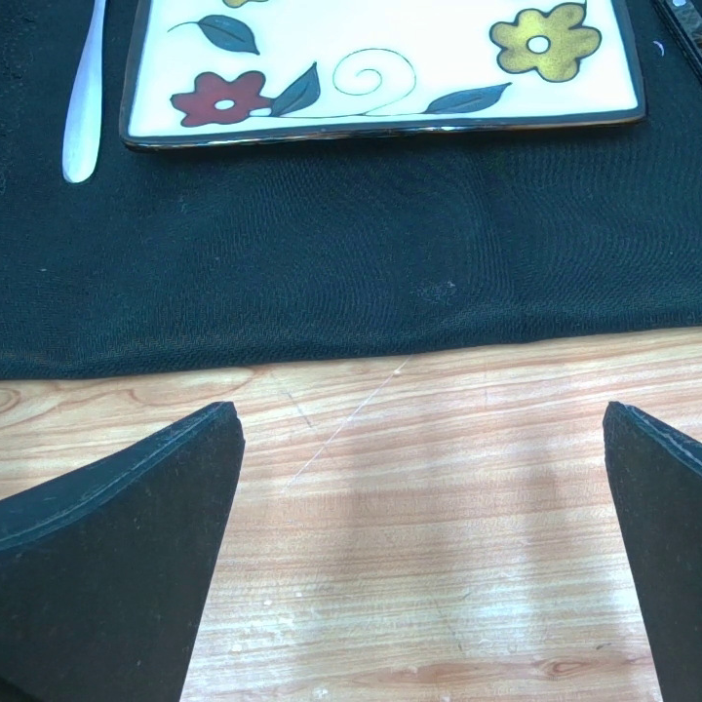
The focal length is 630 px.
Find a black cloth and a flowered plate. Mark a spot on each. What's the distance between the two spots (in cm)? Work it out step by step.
Black cloth: at (408, 245), depth ≈ 23.6 cm
Flowered plate: at (252, 69), depth ≈ 27.3 cm
Difference in the image plane ≈ 10.8 cm
Depth difference = 27.3 − 23.6 = 3.7 cm
Total distance = √(difference in the image plane² + depth difference²) = √(10.8² + 3.7²) = 11.4 cm
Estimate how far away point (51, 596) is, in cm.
7.5
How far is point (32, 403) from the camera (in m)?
0.224
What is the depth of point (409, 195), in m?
0.247
